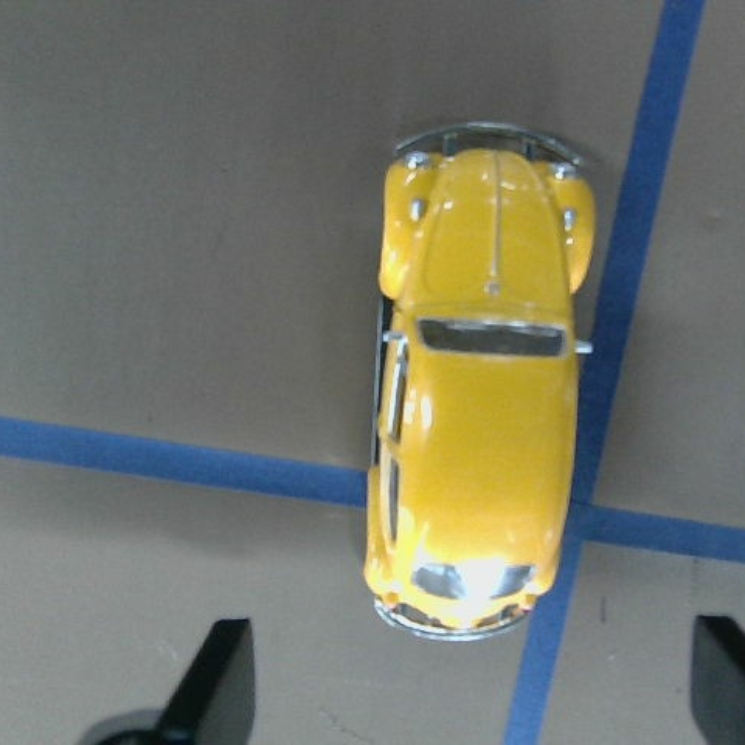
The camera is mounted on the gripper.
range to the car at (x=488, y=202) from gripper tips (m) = 0.094
